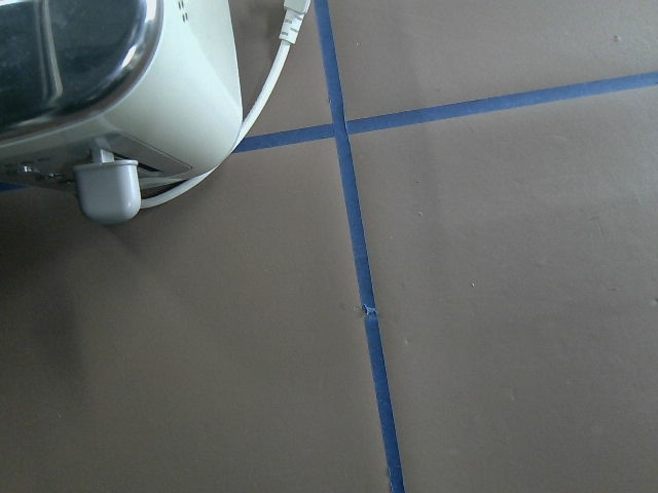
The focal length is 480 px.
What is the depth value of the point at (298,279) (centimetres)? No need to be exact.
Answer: Roughly 35 centimetres from the viewpoint.
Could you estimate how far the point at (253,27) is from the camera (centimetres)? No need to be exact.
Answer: Around 34 centimetres.
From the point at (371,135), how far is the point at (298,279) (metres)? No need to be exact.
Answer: ~0.12 metres
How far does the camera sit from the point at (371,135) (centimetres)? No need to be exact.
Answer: Its depth is about 34 centimetres.
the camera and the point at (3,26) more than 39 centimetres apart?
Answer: no
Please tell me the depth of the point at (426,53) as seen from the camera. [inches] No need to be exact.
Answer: I'd say 14 inches.
